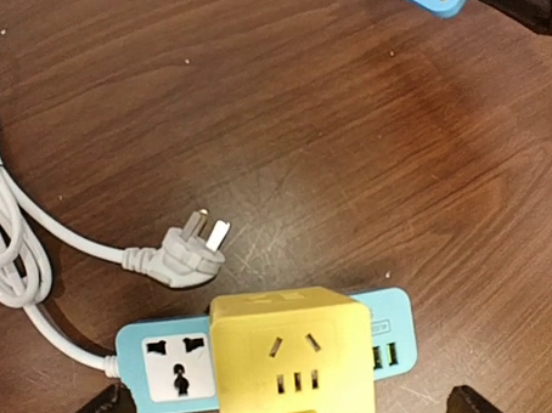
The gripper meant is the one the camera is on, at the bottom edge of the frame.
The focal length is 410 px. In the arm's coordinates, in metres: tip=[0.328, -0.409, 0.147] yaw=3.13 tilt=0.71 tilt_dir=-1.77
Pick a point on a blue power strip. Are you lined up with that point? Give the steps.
Blue power strip: pixel (152, 346)
Where the gripper would land, going straight down: (270, 381)
Error right in the picture ≈ -0.053 m
Error up in the picture ≈ 0.005 m
Picture right, in the arm's axes = (cos(yaw), sin(yaw)) = (cos(3.13), sin(3.13)) = (-1.000, 0.012)
Picture up, in the arm's axes = (-sin(yaw), cos(yaw)) = (-0.012, -1.000)
Move = error right · picture right + error up · picture up = -0.053 · (-1.000, 0.012) + 0.005 · (-0.012, -1.000) = (0.053, -0.006) m
New position = tip + move = (0.328, -0.409) + (0.053, -0.006) = (0.381, -0.415) m
Distance to move = √(0.053² + (-0.006)²) = 0.053 m
Lined up (within 0.02 m)? 0.053 ≥ 0.02, so no
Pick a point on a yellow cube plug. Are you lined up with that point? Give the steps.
Yellow cube plug: pixel (293, 355)
Where the gripper would land, going straight down: (270, 381)
Error right in the picture ≈ 0.008 m
Error up in the picture ≈ 0.009 m
Picture right, in the arm's axes = (cos(yaw), sin(yaw)) = (cos(3.13), sin(3.13)) = (-1.000, 0.012)
Picture up, in the arm's axes = (-sin(yaw), cos(yaw)) = (-0.012, -1.000)
Move = error right · picture right + error up · picture up = 0.008 · (-1.000, 0.012) + 0.009 · (-0.012, -1.000) = (-0.008, -0.009) m
New position = tip + move = (0.328, -0.409) + (-0.008, -0.009) = (0.320, -0.418) m
Distance to move = √((-0.008)² + (-0.009)²) = 0.012 m
Lined up (within 0.02 m)? 0.012 < 0.02, so yes
